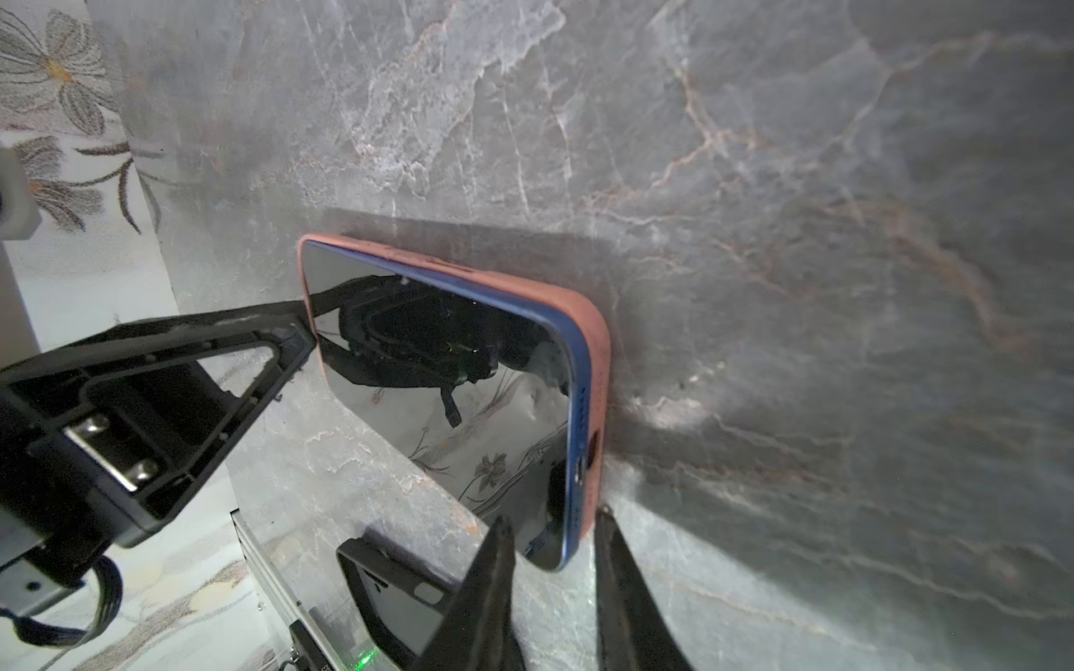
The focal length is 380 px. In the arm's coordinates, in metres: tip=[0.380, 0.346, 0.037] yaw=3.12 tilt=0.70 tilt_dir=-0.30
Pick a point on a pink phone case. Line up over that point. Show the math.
Pink phone case: pixel (568, 301)
Where the gripper would land: (556, 527)
Gap right in the image ≈ -0.004 m
Gap up in the image ≈ 0.053 m
Image right, in the arm's axes = (cos(yaw), sin(yaw)) = (cos(3.12), sin(3.12)) = (-1.000, 0.022)
Image up, in the arm's axes = (-sin(yaw), cos(yaw)) = (-0.022, -1.000)
Move = gap right × image right + gap up × image up = -0.004 × (-1.000, 0.022) + 0.053 × (-0.022, -1.000) = (0.003, -0.053) m
Goal = tip + move = (0.380, 0.346) + (0.003, -0.053) = (0.383, 0.293) m
Distance to move = √(0.003² + (-0.053)²) = 0.053 m
Lined up to begin with (within 0.02 m)? 0.053 ≥ 0.02, so no
